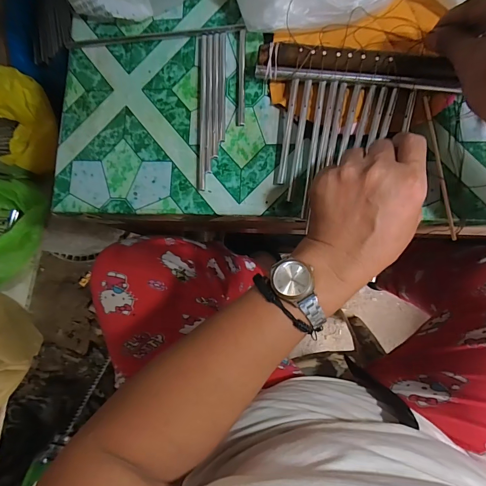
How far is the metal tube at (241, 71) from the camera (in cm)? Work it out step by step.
Edge pixels: (241, 28), (240, 126)
Physical size ≈ 9.7 cm
Size in the image = √((241 - 240)² + (126 - 28)²) = 98 px
Focal length ≈ 340 px
Distance from the camera = focal length · physical size / size in the image = 340 · 9.7 / 98 = 33.7 cm
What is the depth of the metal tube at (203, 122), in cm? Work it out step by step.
Edge pixels: (203, 34), (202, 190)
Physical size ≈ 15.4 cm
Size in the image = √((203 - 202)² + (190 - 34)²) = 156 px
Distance from the camera = focal length · physical size / size in the image = 340 · 15.4 / 156 = 33.6 cm
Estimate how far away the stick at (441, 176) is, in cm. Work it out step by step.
Edge pixels: (425, 94), (454, 241)
Physical size ≈ 13.2 cm
Size in the image = √((454 - 425)² + (241 - 94)²) = 150 px
Distance from the camera = focal length · physical size / size in the image = 340 · 13.2 / 150 = 29.9 cm
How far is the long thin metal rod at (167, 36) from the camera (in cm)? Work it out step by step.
Edge pixels: (69, 45), (244, 28)
Physical size ≈ 18.4 cm
Size in the image = √((244 - 69)² + (45 - 28)²) = 176 px
Distance from the camera = focal length · physical size / size in the image = 340 · 18.4 / 176 = 35.5 cm
